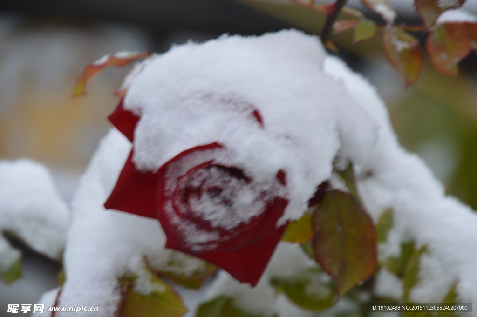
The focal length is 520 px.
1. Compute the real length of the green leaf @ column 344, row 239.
1.9 in
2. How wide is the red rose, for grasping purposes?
3.4 in
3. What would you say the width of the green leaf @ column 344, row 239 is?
1.2 in
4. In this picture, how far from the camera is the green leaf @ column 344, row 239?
10.0 in
